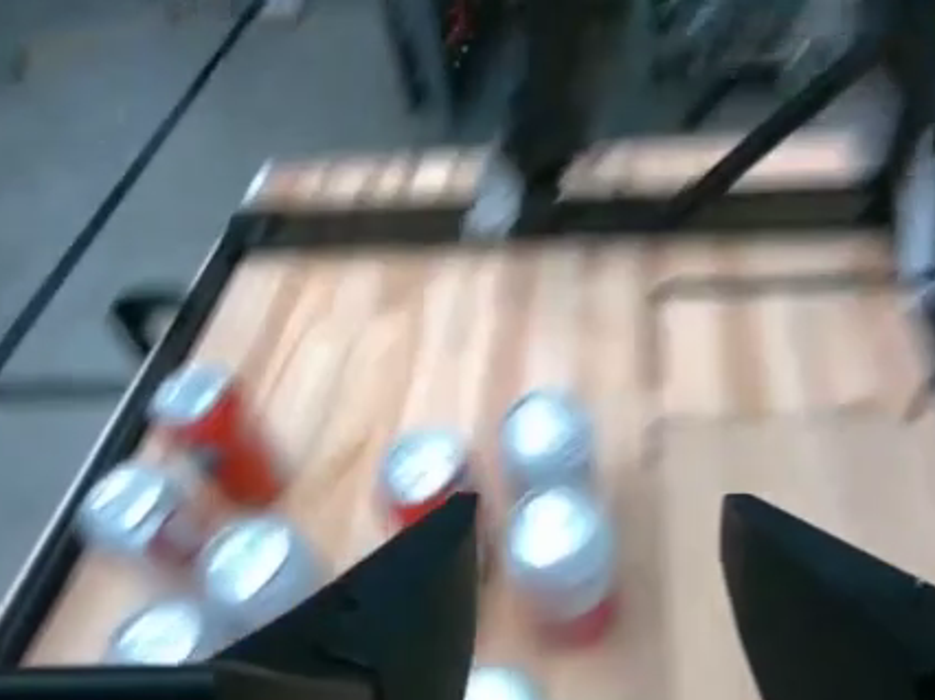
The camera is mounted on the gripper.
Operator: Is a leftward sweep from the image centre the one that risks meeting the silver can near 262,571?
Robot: yes
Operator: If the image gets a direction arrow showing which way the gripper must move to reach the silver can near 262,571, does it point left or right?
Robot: left
